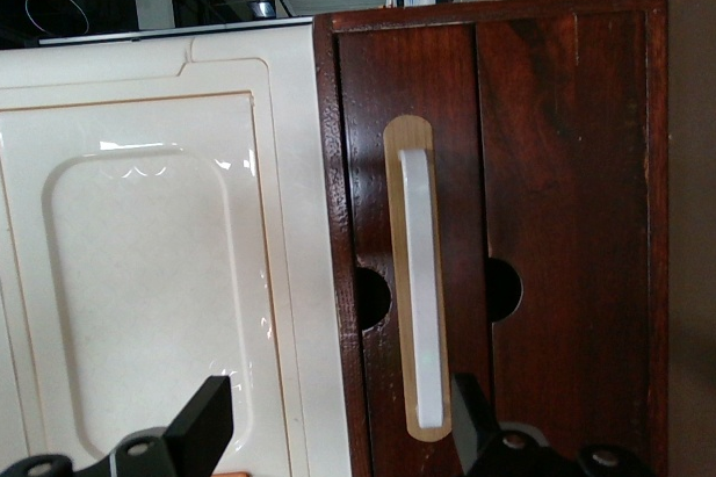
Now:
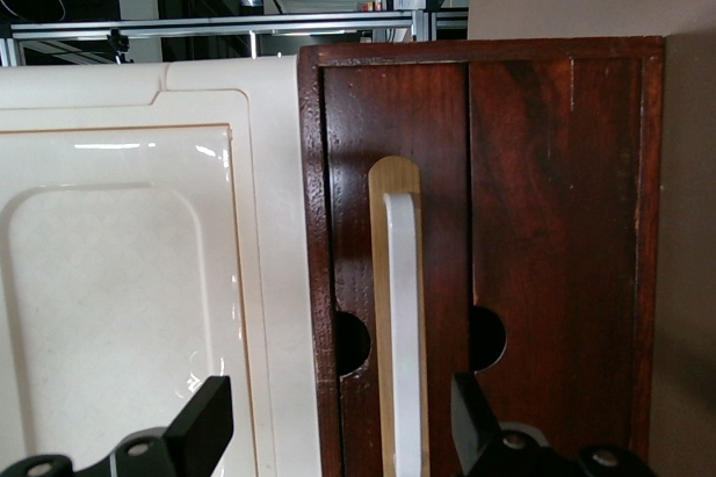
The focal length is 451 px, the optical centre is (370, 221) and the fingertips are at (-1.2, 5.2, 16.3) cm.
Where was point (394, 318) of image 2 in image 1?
[412, 273]
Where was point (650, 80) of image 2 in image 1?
[654, 32]
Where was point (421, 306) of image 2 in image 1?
[438, 260]
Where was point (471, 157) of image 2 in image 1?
[481, 113]
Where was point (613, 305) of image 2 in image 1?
[626, 255]
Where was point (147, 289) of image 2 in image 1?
[180, 252]
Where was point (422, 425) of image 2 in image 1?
[443, 377]
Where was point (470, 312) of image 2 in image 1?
[485, 264]
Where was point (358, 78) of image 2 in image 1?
[370, 42]
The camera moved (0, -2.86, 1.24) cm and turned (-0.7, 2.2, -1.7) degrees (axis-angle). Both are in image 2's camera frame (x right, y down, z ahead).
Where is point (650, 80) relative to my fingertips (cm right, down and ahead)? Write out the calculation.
Match in image 1: (654, 32)
Lens distortion: small
Corrected for the turn = (654, 32) rotated by (0.7, -2.2, 1.7) degrees = (637, 38)
Shift in y = 38 - 80 = -42 px
Pixels from centre = 38 - 221 = -183 px
Depth = (focal length * move down - pixels from centre * move ahead) / shift = (451 * (-2.86) - (-183) * 1.24) / (-42) = (-1289.86 - (-226.92)) / (-42) = -1062.94 / (-42) = 25.3 cm
Right of the camera: about 15.9 cm
Down from the camera: about -7.9 cm
Offset = (right, down, depth) - fingertips = (15.9, -7.9, 25.3) - (-1.2, 5.2, 16.3) = (17.1, -13.1, 9.0) cm
Would the fingertips close on that exact spot? no
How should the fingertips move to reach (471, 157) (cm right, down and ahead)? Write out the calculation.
Match in image 1: (481, 113)
Lens distortion: small
Corrected for the turn = (481, 113) rotated by (0.7, -2.2, 1.7) degrees = (466, 111)
Shift in y = 111 - 157 = -46 px
Pixels from centre = 111 - 221 = -110 px
Depth = (focal length * move down - pixels from centre * move ahead) / shift = (451 * (-2.86) - (-110) * 1.24) / (-46) = (-1289.86 - (-136.4)) / (-46) = -1153.46 / (-46) = 25.1 cm
Right of the camera = (x - centre x) * depth / focal length = (471 - 370) * 25.1 / 451 = 5.6 cm
Down from the camera = (y - centre y) * depth / focal length = (157 - 221) * 25.1 / 451 = -3.6 cm
Offset = (right, down, depth) - fingertips = (5.6, -3.6, 25.1) - (-1.2, 5.2, 16.3) = (6.8, -8.8, 8.8) cm
Would the fingertips close on that exact spot? no
